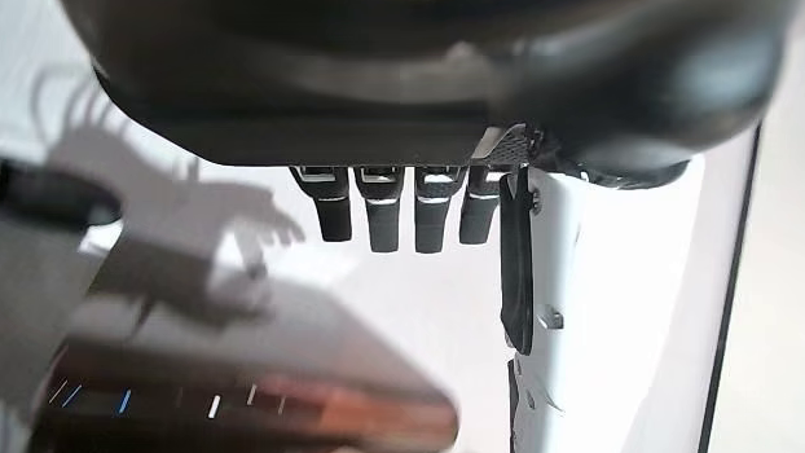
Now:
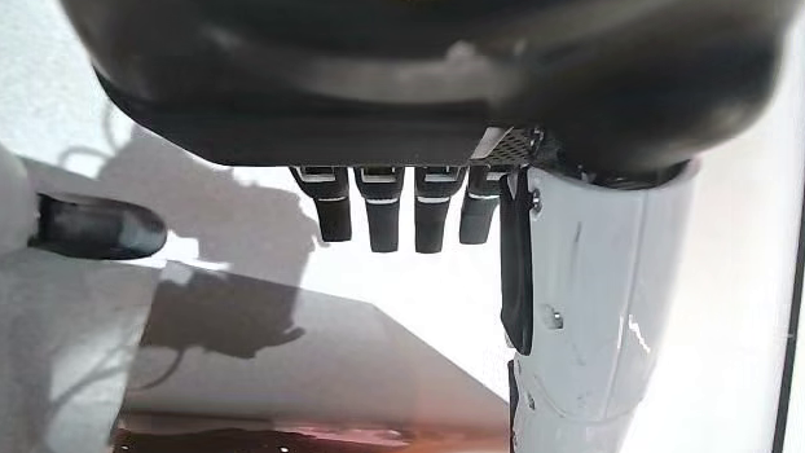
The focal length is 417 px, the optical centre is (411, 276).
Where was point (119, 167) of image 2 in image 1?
[77, 138]
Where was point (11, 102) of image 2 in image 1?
out of view
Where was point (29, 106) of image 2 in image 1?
out of view
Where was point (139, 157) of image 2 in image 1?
[97, 130]
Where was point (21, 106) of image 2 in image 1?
out of view
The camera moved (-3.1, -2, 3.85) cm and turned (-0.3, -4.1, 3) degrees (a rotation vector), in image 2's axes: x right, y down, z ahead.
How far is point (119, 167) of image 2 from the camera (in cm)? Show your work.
In image 1: (77, 138)
Lens distortion: small
With the camera's turn undone = (77, 138) rotated by (0.3, 4.1, -3) degrees = (117, 159)
Disparity in y = 159 - 167 = -8 px, too small to triangulate
Estimated depth ~ 46.7 cm
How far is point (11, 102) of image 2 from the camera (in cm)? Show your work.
In image 1: out of view, so can't triangulate
Estimated depth ~ 42.1 cm
